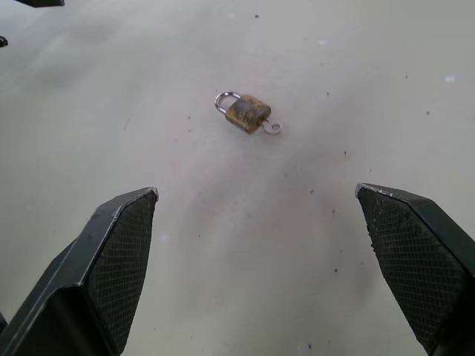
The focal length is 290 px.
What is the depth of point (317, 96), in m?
0.196
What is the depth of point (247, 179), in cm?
17.8
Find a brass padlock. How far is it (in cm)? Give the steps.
Location: (248, 113)
Edge pixels: (240, 127), (257, 99)
Apparent span = √((257 - 240)² + (127 - 99)²) = 33 px
Actual span ≈ 2.3 cm
Depth = focal length × actual span / apparent span = 290 × 2.3 / 33 = 20.2 cm
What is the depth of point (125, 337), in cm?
7.0
